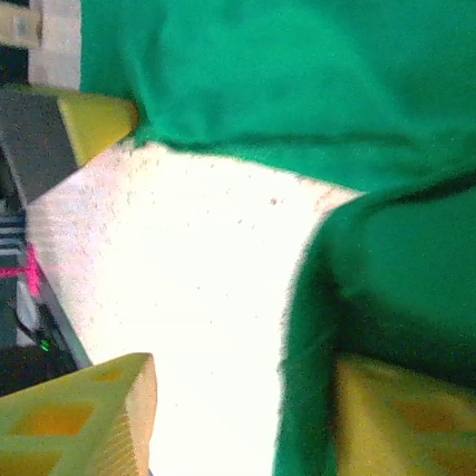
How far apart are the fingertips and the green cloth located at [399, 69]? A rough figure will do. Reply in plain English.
The green cloth located at [399, 69] is 0.08 m away.
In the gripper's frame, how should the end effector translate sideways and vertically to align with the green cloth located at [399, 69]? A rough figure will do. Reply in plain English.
To line the gripper up with the green cloth located at [399, 69] in its own frame, it should move 0.04 m to the right and 0.06 m up.
